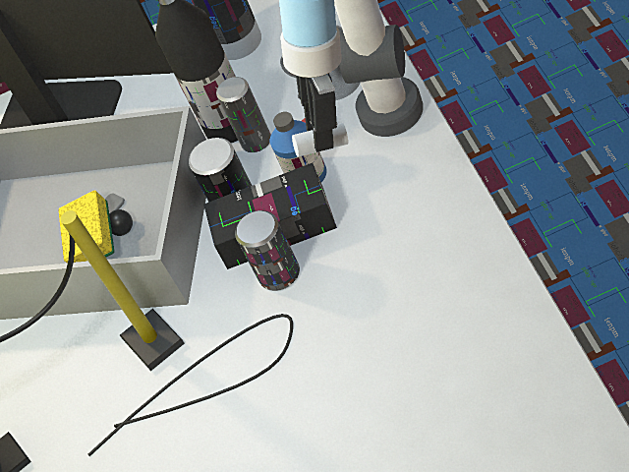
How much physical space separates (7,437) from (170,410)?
25.1 cm

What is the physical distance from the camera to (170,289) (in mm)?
2009

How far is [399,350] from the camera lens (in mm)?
1885

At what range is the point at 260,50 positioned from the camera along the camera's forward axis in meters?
2.332

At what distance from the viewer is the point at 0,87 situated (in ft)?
11.715

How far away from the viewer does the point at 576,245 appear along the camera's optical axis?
276.8 cm

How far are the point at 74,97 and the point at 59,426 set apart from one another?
66.9 cm

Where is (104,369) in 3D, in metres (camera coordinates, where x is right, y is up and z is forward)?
(-0.317, -0.201, 2.008)

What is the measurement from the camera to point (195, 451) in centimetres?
187.7

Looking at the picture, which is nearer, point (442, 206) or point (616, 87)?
point (442, 206)

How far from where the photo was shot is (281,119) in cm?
202.7

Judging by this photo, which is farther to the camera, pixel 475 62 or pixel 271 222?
pixel 475 62

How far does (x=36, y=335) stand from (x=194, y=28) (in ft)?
1.766

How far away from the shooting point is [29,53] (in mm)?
2222

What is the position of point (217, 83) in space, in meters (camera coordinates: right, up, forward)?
(-0.154, 0.243, 2.116)

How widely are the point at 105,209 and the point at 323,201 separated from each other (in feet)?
1.214

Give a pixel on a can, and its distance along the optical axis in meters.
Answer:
[217,168], 2.039 meters

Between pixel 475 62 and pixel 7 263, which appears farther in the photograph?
pixel 475 62
